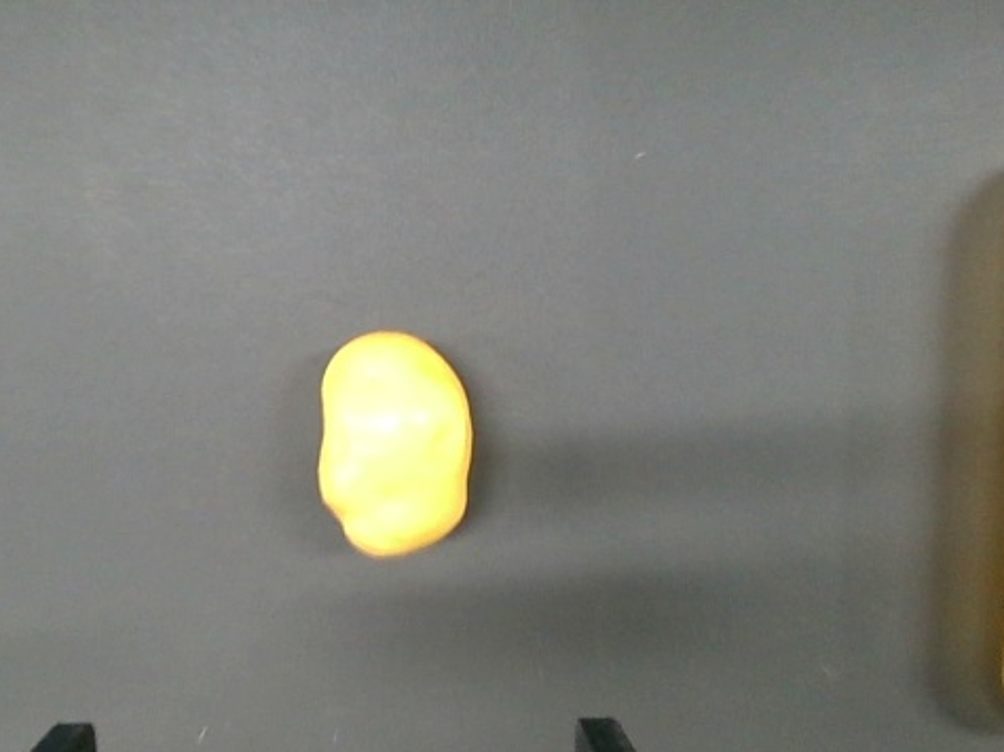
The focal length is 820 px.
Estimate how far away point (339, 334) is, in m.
0.368
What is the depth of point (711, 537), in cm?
38.0
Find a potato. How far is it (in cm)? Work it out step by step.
Location: (396, 442)
Endpoints: (392, 557), (399, 333)
Size in the image = sqrt((399 - 392)^2 + (557 - 333)^2) = 224 px
True size: about 9.4 cm
Depth = focal length * true size / size in the image = 820 * 9.4 / 224 = 34.4 cm
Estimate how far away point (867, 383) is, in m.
0.362
